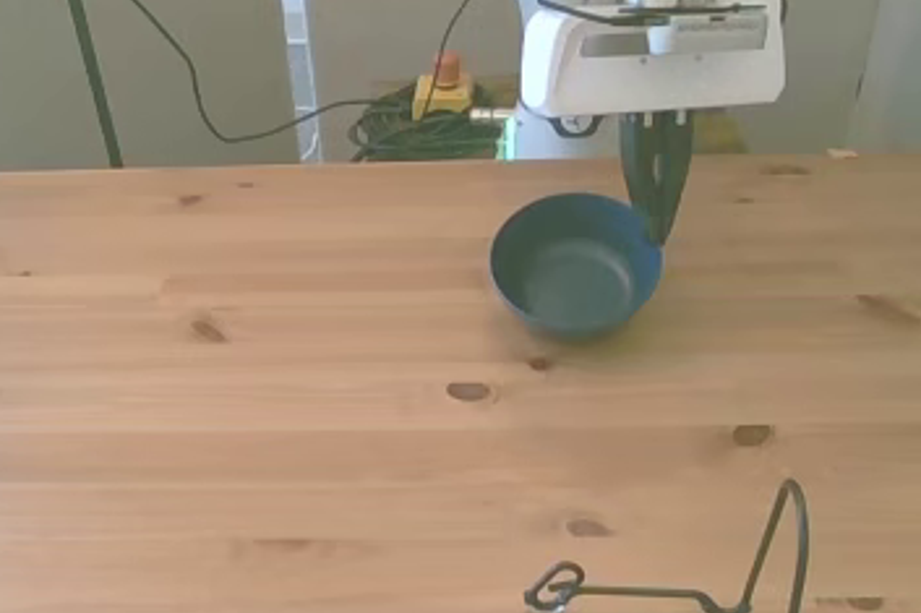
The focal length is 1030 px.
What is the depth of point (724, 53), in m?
0.722
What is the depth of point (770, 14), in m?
0.728
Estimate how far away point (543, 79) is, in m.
0.678
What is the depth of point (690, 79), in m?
0.716
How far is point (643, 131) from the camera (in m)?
0.720
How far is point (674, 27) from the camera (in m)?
0.705
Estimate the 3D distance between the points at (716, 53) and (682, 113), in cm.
4.7
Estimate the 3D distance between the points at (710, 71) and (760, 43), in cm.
4.5
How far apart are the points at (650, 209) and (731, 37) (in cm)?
13.3
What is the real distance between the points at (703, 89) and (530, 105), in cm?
12.6
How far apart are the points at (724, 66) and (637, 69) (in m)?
0.069
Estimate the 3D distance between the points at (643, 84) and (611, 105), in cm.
2.7
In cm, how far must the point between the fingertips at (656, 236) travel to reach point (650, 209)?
2.7
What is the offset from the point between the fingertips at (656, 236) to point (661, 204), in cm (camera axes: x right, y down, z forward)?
0.0, -2.2, -1.7
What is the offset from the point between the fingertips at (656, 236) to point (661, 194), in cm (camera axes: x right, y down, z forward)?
0.0, -3.0, -1.8
